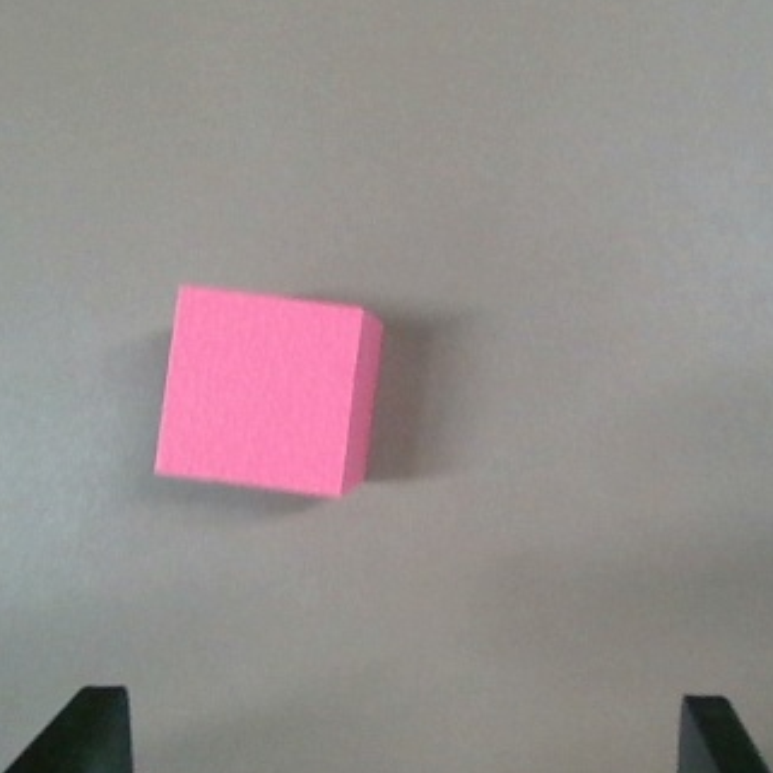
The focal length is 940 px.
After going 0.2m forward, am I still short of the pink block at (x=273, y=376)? nope
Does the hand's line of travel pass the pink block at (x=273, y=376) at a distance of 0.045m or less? nope
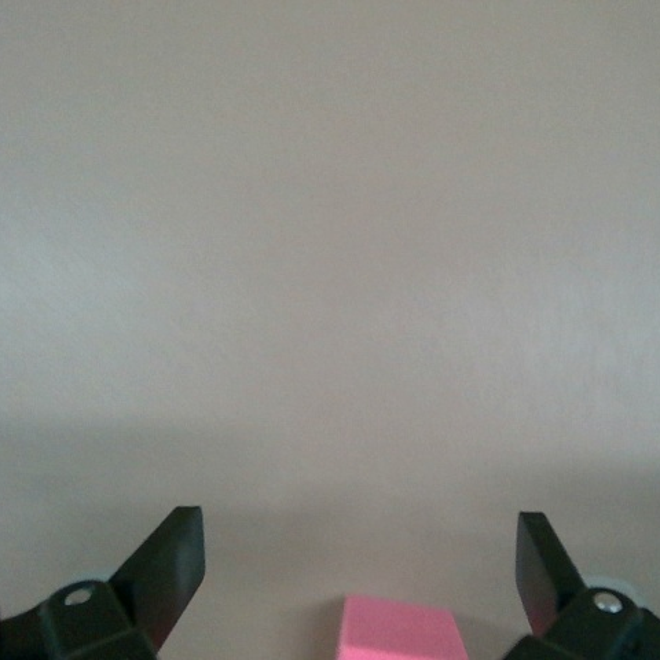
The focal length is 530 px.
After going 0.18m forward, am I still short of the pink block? nope
